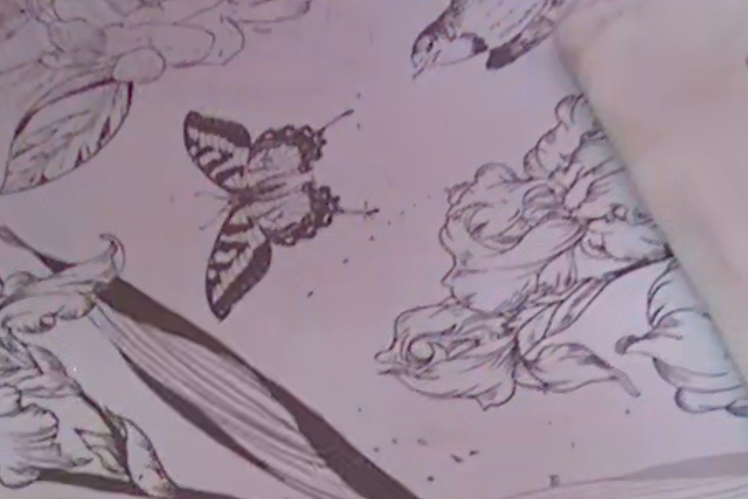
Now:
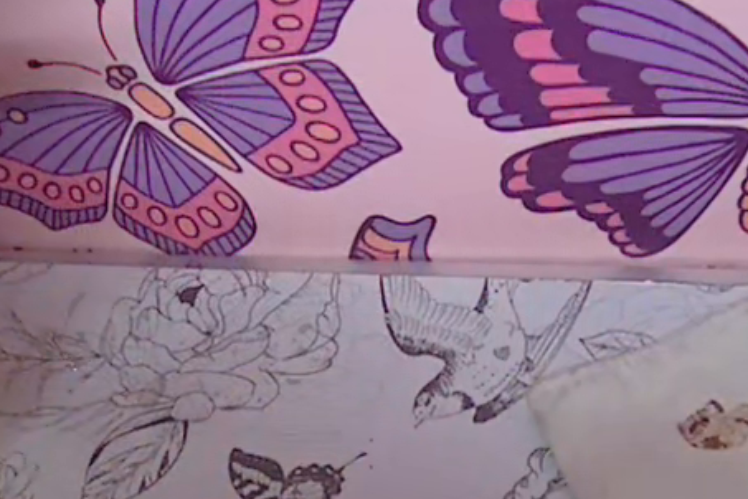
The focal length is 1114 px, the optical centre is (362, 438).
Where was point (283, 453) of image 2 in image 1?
[250, 115]
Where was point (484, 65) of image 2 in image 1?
out of view
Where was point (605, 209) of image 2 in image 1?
out of view
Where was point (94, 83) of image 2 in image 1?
out of view
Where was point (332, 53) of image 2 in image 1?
out of view
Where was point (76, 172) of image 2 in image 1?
out of view
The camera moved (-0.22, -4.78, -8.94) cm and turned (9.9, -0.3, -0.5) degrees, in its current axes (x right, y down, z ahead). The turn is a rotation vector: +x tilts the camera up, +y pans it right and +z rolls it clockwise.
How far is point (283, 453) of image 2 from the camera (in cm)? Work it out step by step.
In image 1: (250, 115)
Lens distortion: small, but non-square pixels can throw off triangulation
Depth ≈ 53.6 cm
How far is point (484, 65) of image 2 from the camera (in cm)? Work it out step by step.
In image 1: out of view, so can't triangulate
Depth ≈ 52.7 cm
